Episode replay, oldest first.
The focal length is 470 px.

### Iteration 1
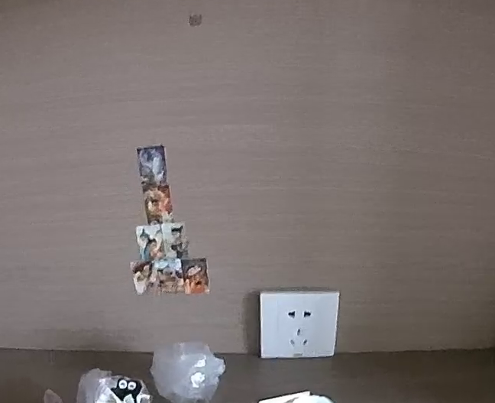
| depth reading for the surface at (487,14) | 0.394 m |

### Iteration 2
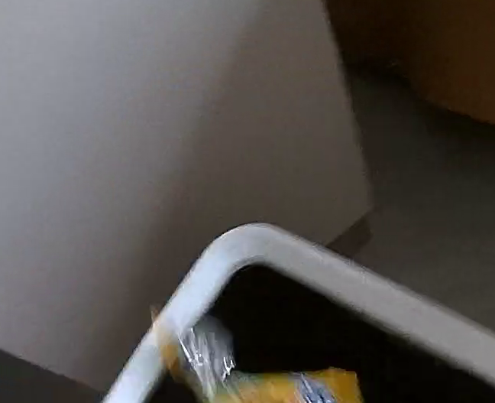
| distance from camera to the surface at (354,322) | 0.224 m |

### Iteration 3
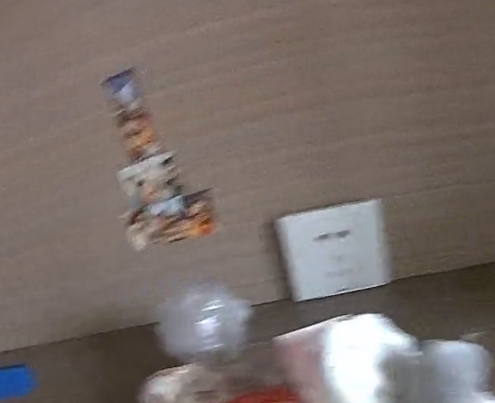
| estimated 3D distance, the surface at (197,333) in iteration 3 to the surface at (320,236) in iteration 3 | 0.145 m |
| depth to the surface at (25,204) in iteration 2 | 0.259 m |

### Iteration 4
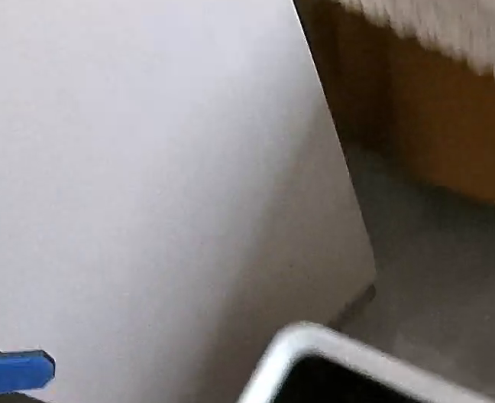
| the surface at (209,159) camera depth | 0.320 m |
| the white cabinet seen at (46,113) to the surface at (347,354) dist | 0.257 m |
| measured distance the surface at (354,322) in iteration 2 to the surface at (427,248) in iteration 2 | 0.338 m |
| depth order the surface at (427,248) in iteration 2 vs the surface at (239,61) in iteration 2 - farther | The surface at (427,248) in iteration 2 |
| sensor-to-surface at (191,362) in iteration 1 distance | 0.408 m |
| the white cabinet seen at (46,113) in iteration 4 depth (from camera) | 0.232 m |
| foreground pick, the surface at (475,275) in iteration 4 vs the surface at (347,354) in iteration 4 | The surface at (347,354) in iteration 4 |
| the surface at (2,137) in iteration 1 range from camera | 0.463 m |
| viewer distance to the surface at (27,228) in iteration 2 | 0.269 m |
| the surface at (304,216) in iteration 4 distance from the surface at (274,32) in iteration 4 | 0.179 m |
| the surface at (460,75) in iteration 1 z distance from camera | 0.415 m |
